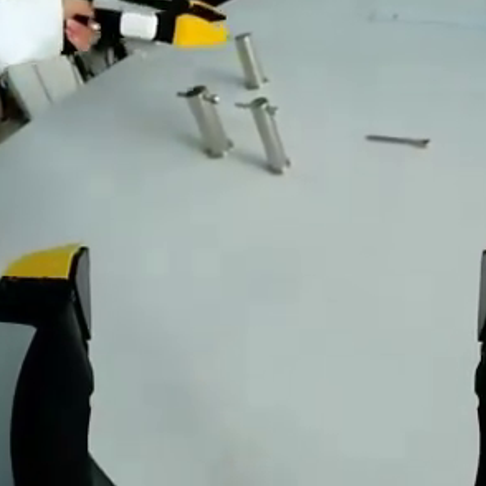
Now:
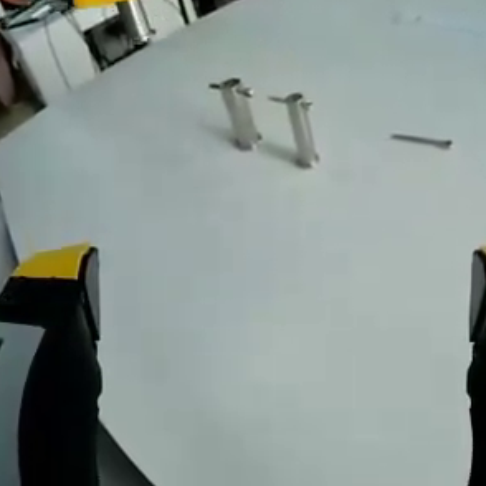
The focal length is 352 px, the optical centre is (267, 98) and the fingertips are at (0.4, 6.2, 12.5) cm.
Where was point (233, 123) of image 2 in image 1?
[203, 131]
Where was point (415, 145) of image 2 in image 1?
[391, 145]
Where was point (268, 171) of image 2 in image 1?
[240, 178]
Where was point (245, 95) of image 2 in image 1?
[212, 102]
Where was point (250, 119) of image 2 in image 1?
[219, 126]
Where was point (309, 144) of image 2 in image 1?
[279, 149]
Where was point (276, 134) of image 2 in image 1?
[246, 141]
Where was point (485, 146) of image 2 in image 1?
[463, 142]
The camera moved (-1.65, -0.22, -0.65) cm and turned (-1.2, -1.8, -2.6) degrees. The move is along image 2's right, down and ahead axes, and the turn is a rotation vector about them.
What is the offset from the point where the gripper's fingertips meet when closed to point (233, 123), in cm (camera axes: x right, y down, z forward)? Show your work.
Same point in image 1: (203, 131)
Lens distortion: small
Corrected for the turn = (203, 131) rotated by (1.2, 1.8, 2.6) degrees = (213, 121)
Parallax in x = 213 − 233 = -20 px
Pixels from centre = 213 − 267 = -54 px
Depth = (focal length × move right − pixels from centre × move ahead) / parallax = (352 × (-1.65) − (-54) × (-0.65)) / (-20) = (-580.8 − 35.1) / (-20) = -615.9 / (-20) = 30.8 cm
Right of the camera = (x − centre x) × depth / focal length = (233 − 267) × 30.8 / 352 = -3.0 cm
Down from the camera = (y − centre y) × depth / focal length = (123 − 98) × 30.8 / 352 = 2.2 cm
Offset = (right, down, depth) − fingertips = (-3.0, 2.2, 30.8) − (0.4, 6.2, 12.5) = (-3.4, -4.0, 18.3) cm
Between the fingers? no
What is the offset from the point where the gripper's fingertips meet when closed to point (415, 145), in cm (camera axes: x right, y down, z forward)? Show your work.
Same point in image 1: (391, 145)
Lens distortion: too large to triangulate
Estimated depth ≈ 27.1 cm
Right of the camera ≈ 12.2 cm
Down from the camera ≈ 3.8 cm
Offset = (right, down, depth) − fingertips = (12.2, 3.8, 27.1) − (0.4, 6.2, 12.5) = (11.8, -2.4, 14.6) cm
Between the fingers? no
